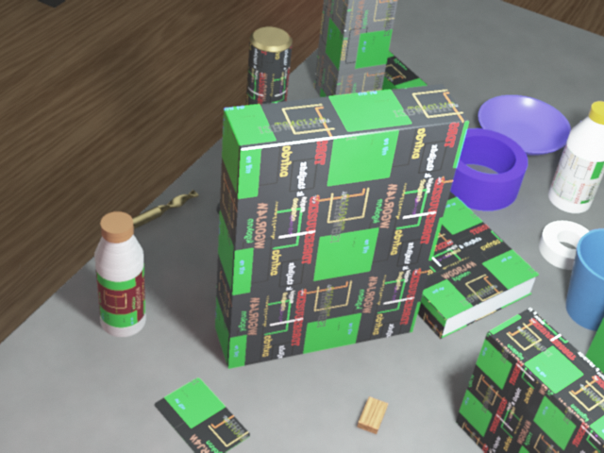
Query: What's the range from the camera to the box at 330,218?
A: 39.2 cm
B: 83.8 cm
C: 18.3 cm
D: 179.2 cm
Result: B: 83.8 cm
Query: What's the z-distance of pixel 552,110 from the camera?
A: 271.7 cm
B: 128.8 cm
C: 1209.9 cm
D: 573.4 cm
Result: B: 128.8 cm
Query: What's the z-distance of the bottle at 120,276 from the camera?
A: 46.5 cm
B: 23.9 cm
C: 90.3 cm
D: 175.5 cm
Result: C: 90.3 cm
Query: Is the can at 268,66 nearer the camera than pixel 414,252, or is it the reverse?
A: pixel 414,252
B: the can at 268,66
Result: A: pixel 414,252
